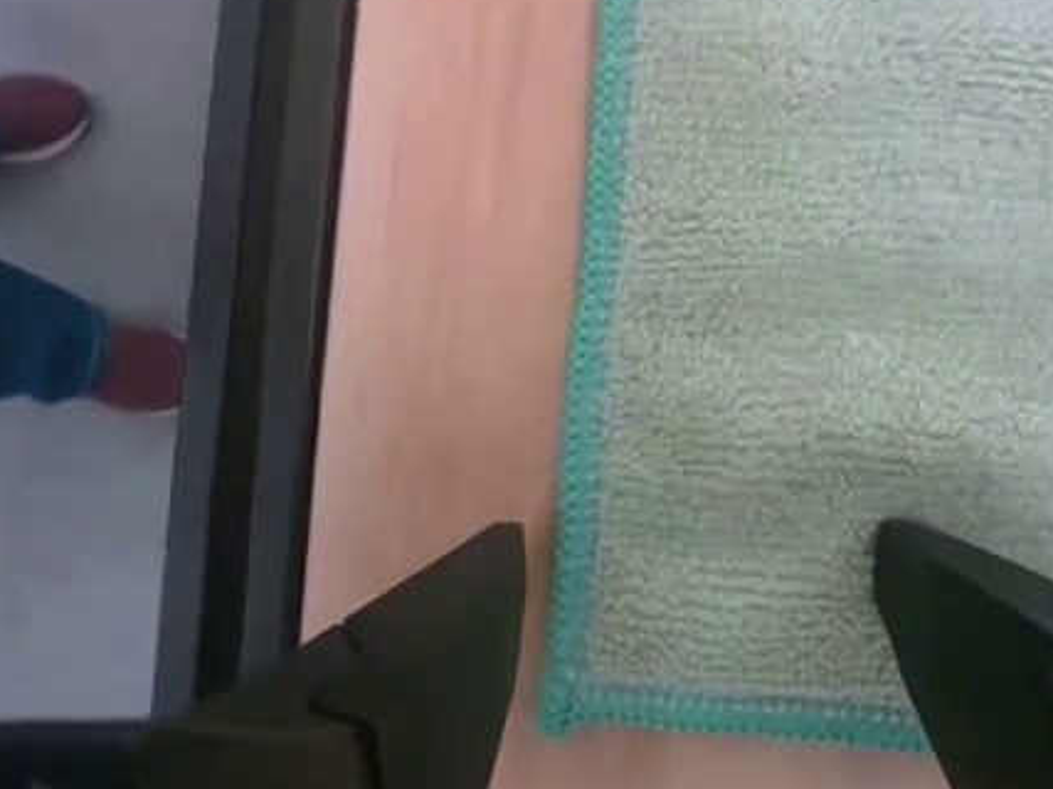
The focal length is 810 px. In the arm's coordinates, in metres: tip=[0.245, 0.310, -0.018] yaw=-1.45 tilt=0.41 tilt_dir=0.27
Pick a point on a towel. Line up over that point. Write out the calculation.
Towel: at (999, 257)
Where the gripper would land: (703, 546)
Error right in the picture ≈ 0.039 m
Error up in the picture ≈ 0.039 m
Picture right, in the arm's axes = (cos(yaw), sin(yaw)) = (cos(-1.45), sin(-1.45)) = (0.121, -0.993)
Picture up, in the arm's axes = (-sin(yaw), cos(yaw)) = (0.993, 0.121)
Move = error right × picture right + error up × picture up = 0.039 × (0.121, -0.993) + 0.039 × (0.993, 0.121) = (0.043, -0.034) m
Target = tip + move = (0.245, 0.310) + (0.043, -0.034) = (0.288, 0.276) m
Length of the move = √(0.043² + (-0.034)²) = 0.055 m
Lined up before the move (within 0.02 m)? 0.055 ≥ 0.02, so no
